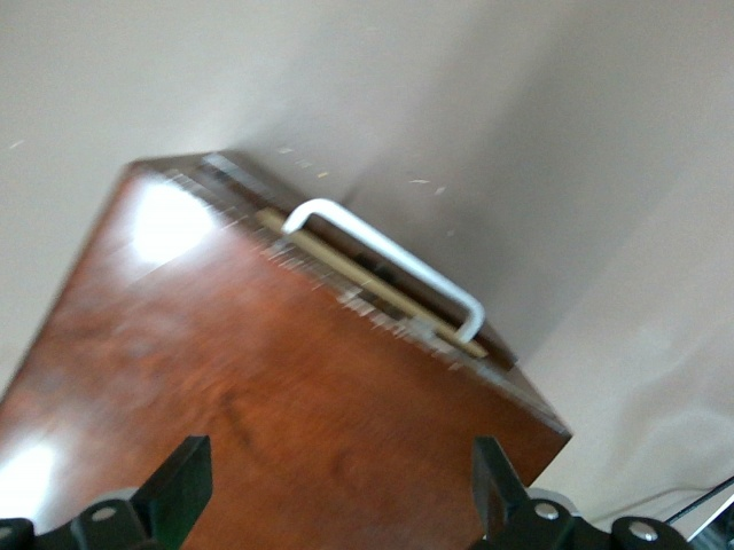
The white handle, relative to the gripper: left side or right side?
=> left
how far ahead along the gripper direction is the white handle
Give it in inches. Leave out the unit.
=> 6.2
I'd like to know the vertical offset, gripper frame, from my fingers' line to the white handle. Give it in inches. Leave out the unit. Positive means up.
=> +3.8
